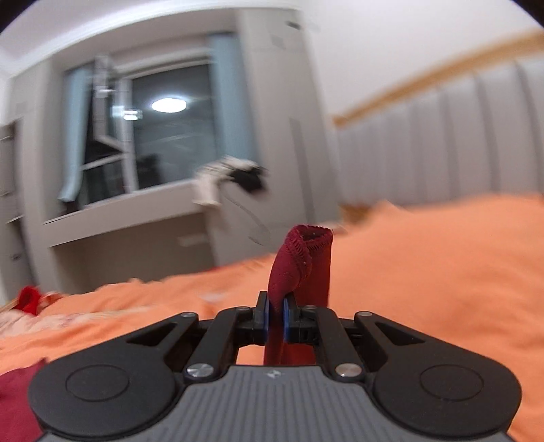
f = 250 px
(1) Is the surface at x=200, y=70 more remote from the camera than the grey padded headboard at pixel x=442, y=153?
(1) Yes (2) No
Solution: 1
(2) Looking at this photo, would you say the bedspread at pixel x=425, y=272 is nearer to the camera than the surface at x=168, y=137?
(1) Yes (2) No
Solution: 1
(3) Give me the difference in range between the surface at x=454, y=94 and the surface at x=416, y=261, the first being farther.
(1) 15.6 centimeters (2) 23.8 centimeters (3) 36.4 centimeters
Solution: 2
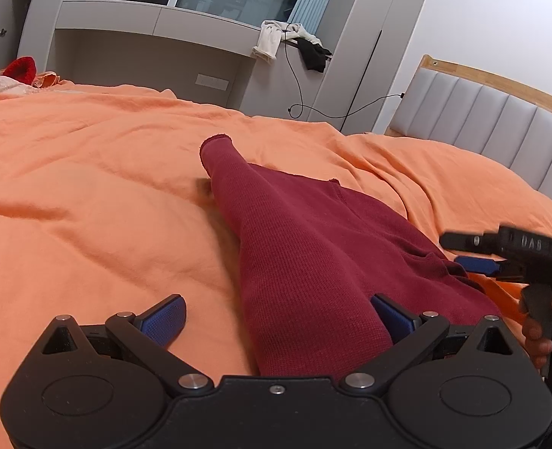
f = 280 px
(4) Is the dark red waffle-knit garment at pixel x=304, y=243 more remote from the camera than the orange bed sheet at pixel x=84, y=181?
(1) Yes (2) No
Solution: 2
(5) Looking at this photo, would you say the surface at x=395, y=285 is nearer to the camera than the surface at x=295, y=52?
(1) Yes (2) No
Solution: 1
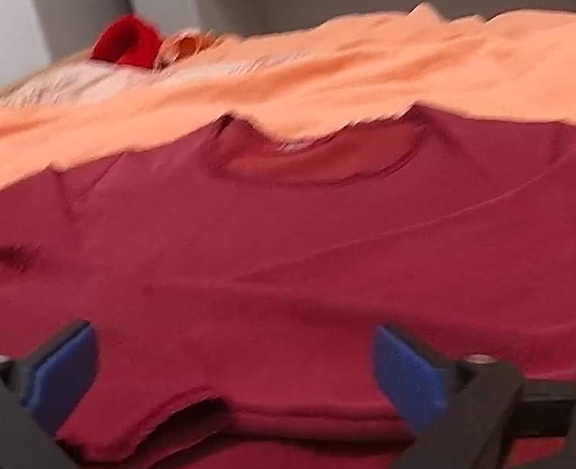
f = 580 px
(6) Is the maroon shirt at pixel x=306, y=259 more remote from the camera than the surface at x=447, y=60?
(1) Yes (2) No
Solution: 2
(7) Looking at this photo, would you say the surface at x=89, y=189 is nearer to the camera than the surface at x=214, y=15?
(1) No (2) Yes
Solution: 2
